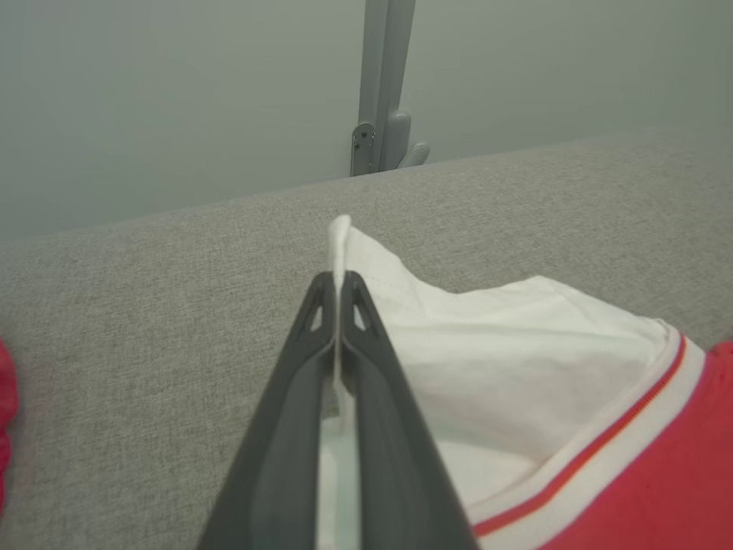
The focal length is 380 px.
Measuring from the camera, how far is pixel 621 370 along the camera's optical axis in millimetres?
145

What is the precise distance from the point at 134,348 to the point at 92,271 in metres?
0.062

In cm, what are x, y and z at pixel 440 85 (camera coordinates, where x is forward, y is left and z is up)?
(56.0, -10.9, 28.3)

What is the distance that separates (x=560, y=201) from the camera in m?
0.253

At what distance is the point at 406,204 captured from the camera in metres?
0.240

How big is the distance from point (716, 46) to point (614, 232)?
0.793 metres

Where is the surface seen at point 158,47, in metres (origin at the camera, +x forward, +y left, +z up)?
(0.373, 0.227, 0.250)

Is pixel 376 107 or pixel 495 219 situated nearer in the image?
pixel 495 219

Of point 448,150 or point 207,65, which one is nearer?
point 207,65

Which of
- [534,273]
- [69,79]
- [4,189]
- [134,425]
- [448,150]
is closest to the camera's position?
[134,425]

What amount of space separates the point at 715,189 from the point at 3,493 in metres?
0.427

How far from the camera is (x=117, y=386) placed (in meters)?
0.139

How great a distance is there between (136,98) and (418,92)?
38.6 cm

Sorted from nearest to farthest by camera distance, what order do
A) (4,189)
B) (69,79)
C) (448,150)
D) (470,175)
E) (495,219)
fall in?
(495,219), (470,175), (69,79), (4,189), (448,150)

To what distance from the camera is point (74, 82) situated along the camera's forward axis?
361mm

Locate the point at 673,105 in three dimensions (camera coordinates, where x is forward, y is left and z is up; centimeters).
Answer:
(78.0, -61.6, 34.1)

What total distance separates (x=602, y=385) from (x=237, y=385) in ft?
0.445

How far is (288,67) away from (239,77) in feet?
0.203

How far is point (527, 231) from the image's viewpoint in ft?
0.741

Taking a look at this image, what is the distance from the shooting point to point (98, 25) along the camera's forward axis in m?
0.336

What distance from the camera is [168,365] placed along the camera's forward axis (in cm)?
14.7

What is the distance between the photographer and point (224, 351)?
6.07 inches

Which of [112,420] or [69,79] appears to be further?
[69,79]
